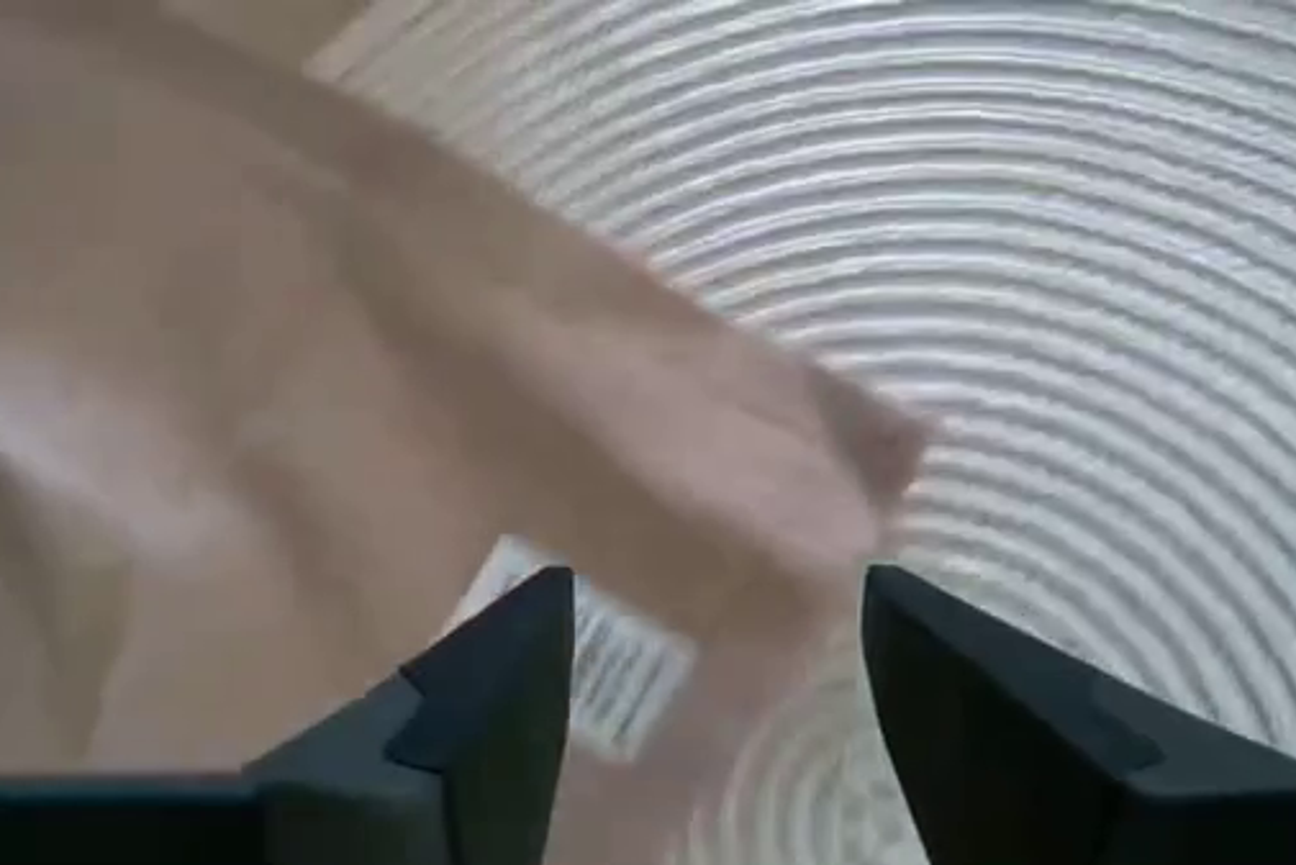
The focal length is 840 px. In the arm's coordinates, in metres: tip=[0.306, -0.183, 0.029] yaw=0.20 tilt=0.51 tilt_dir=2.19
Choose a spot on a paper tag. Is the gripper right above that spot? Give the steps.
Paper tag: pixel (632, 655)
Going straight down, the gripper lands at: (758, 590)
Gap right in the picture ≈ -0.023 m
Gap up in the picture ≈ -0.012 m
Picture right, in the arm's axes = (cos(yaw), sin(yaw)) = (cos(0.20), sin(0.20)) = (0.980, 0.199)
Picture up, in the arm's axes = (-sin(yaw), cos(yaw)) = (-0.199, 0.980)
Move = gap right × picture right + gap up × picture up = -0.023 × (0.980, 0.199) + (-0.012) × (-0.199, 0.980) = (-0.020, -0.016) m
New position = tip + move = (0.306, -0.183) + (-0.020, -0.016) = (0.286, -0.199) m
Distance to move = √((-0.020)² + (-0.016)²) = 0.026 m
Lined up (within 0.02 m)? 0.026 ≥ 0.02, so no
